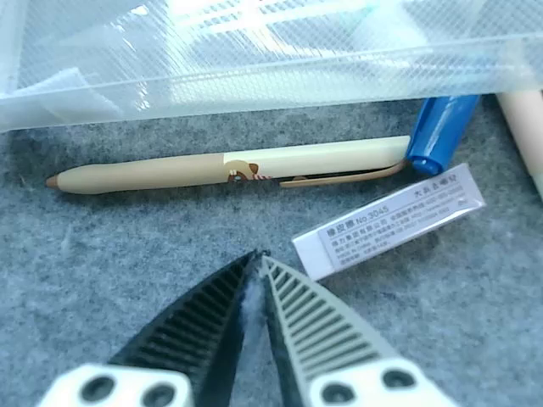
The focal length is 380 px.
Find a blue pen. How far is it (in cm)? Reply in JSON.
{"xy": [441, 136], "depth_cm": 12.5}
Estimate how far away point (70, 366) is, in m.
0.142
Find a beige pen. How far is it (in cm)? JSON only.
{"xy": [230, 165], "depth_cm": 13.3}
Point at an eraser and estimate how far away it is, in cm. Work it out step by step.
Pixel: (390, 220)
Endpoints: (301, 261), (475, 183)
Span in pixels = √((475 - 301)² + (261 - 183)²) = 191 px
Physical span ≈ 6.1 cm
Distance = focal length × physical span / span in pixels = 380 × 6.1 / 191 = 12.1 cm
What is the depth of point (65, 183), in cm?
14.1
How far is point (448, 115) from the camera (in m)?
0.126
